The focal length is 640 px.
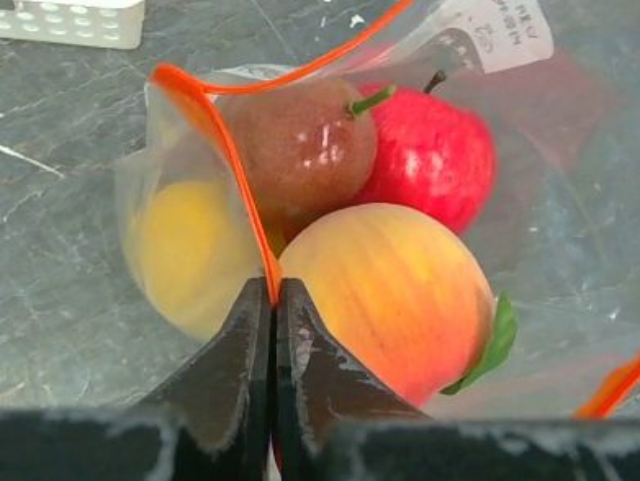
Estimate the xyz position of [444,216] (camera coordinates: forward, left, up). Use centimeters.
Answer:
(26.0, -5.0, 1.0)

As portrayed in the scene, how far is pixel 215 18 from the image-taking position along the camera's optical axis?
388 mm

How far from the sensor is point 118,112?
1.199 feet

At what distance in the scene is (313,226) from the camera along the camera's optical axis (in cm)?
21.1

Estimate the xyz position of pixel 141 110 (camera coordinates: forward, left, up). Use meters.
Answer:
(0.369, 0.105, 0.077)

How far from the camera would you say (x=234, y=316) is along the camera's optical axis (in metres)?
0.116

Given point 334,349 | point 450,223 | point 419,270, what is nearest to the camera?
point 334,349

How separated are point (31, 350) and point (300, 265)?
0.685 feet

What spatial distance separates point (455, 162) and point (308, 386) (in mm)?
188

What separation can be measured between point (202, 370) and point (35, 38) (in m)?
0.328

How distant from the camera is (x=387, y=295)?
0.188 meters

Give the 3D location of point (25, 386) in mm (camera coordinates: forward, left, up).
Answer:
(333, 156, -78)

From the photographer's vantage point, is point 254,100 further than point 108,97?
No

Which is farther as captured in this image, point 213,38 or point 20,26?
point 213,38

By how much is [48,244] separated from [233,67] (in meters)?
0.151

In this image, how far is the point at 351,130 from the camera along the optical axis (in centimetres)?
22.4

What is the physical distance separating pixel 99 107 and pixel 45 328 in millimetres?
129

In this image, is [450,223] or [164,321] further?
[164,321]

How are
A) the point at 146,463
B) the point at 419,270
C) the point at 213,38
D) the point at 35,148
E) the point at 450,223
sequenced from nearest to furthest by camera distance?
1. the point at 146,463
2. the point at 419,270
3. the point at 450,223
4. the point at 35,148
5. the point at 213,38

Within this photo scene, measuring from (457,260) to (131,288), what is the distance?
214 millimetres

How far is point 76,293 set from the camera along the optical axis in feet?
1.136

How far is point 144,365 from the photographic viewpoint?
13.81 inches

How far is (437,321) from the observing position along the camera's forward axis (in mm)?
189
